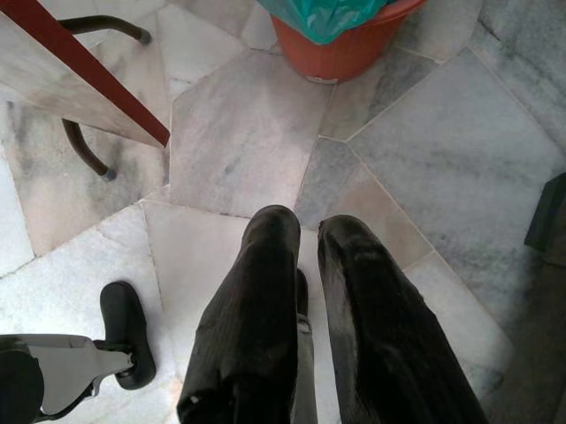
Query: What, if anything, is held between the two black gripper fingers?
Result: The gripper isn't holding anything; its fingers are apart with only the floor visible between them.
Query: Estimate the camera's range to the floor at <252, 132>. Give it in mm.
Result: 671 mm.
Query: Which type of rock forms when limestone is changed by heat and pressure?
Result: Marble
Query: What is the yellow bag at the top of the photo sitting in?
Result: The bag is green rather than yellow, and it sits in a reddish-orange container.
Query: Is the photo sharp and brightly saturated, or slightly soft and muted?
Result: Slightly soft and muted
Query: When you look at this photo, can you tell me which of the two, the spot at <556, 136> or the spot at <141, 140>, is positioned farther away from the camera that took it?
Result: The spot at <556, 136>.
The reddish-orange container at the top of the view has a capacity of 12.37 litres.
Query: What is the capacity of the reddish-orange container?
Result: 12.37 litres
